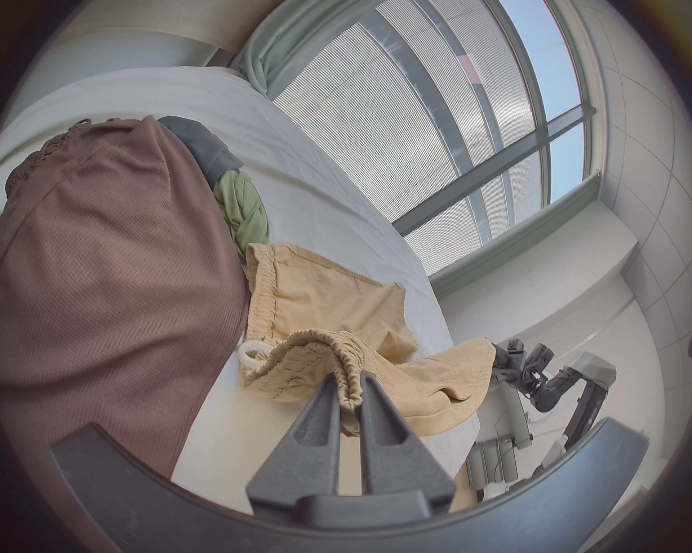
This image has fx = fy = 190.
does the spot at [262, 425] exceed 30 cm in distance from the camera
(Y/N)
N
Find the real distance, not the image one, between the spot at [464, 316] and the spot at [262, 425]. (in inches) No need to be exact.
89 in
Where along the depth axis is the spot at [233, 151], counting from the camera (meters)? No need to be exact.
0.29 m
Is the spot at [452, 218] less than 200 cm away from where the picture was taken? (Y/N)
Y
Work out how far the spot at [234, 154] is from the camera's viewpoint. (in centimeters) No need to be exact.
29 cm
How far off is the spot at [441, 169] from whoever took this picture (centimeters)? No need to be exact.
119 cm
